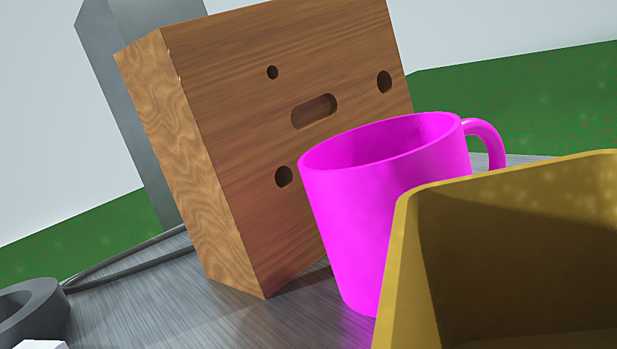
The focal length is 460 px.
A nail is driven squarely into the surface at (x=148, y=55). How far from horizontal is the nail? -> About 0 degrees.
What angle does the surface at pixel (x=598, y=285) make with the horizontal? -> About 90 degrees.
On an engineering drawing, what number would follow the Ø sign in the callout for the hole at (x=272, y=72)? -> About 0.9 cm.
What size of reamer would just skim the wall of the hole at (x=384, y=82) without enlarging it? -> About 1.8 cm.
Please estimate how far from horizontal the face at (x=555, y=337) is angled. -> About 2 degrees.
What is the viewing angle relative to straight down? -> About 74 degrees.
